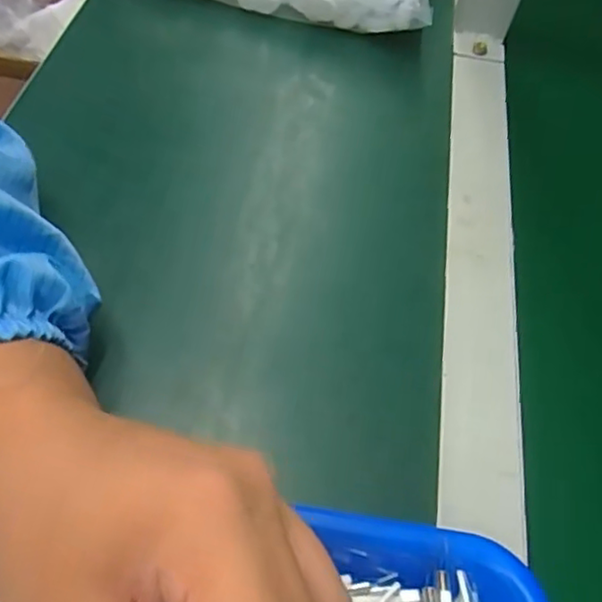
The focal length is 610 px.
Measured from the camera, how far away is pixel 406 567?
0.870 feet

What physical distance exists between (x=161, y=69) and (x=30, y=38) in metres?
0.399

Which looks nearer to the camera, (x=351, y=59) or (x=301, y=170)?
(x=301, y=170)

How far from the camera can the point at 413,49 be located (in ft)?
1.469

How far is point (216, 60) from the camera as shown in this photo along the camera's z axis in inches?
17.74

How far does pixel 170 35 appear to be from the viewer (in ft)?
1.510

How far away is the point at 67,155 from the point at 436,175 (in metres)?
0.231

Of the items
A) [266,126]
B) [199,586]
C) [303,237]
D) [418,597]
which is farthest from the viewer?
[266,126]

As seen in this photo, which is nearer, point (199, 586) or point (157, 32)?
point (199, 586)

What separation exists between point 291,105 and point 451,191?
12.9 cm

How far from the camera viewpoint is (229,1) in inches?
18.61

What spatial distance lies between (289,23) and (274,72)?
0.059 metres

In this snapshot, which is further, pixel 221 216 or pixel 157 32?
pixel 157 32

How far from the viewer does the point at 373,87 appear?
440 mm

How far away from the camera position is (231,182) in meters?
0.379

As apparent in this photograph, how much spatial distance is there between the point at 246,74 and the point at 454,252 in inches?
8.02

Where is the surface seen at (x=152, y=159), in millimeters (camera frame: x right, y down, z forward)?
(-95, -91, 380)

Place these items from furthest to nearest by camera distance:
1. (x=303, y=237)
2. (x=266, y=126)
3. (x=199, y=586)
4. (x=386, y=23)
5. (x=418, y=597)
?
1. (x=386, y=23)
2. (x=266, y=126)
3. (x=303, y=237)
4. (x=418, y=597)
5. (x=199, y=586)

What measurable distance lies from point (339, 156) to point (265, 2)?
0.538ft

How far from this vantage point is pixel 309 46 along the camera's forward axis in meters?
0.467

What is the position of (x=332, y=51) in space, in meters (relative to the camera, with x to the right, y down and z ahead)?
(0.024, -0.195, 0.465)

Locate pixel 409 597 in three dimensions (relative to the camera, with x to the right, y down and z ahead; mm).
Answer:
(42, 117, 257)

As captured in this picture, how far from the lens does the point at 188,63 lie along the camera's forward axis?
444mm
